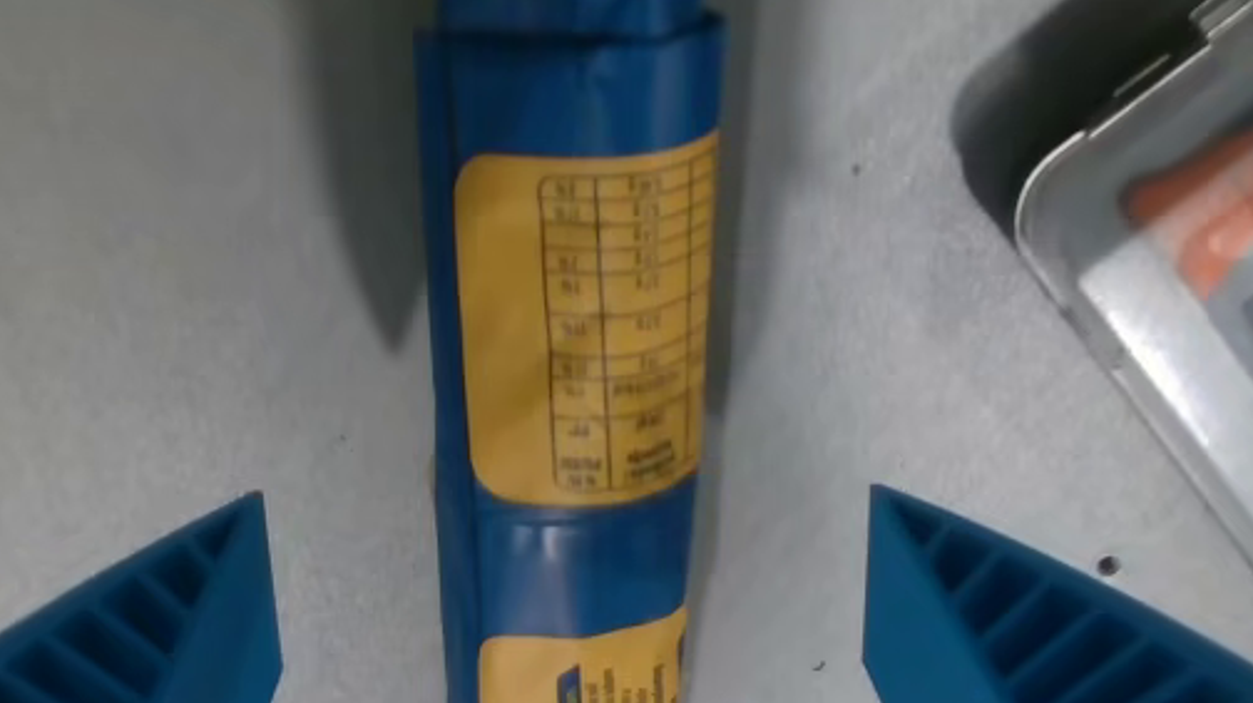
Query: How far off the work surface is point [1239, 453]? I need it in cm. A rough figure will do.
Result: around 2 cm
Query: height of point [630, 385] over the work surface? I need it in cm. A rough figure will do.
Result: around 3 cm
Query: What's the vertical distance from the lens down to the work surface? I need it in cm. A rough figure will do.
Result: around 21 cm
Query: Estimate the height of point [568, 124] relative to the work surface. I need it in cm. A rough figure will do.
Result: around 3 cm
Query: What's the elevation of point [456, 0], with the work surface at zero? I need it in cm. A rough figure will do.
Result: around 2 cm
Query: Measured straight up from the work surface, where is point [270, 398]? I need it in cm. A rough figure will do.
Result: around 0 cm
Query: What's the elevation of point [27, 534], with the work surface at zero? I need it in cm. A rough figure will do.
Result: around 0 cm
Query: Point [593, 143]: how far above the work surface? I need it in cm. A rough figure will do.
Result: around 3 cm
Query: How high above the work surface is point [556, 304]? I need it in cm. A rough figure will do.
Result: around 3 cm
